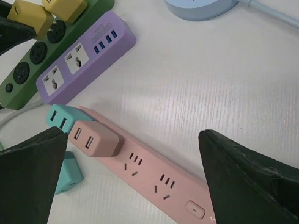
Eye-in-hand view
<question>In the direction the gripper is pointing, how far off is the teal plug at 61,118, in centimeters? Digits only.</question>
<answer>7.3</answer>
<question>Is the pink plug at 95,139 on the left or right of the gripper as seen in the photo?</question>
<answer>left</answer>
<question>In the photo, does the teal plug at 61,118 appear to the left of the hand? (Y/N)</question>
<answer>Y.</answer>
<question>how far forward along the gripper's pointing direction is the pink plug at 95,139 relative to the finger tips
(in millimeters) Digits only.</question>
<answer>42</answer>
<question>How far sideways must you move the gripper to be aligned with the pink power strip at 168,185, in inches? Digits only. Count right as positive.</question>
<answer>1.4</answer>
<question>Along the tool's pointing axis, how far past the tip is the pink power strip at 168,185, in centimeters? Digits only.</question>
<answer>1.0</answer>
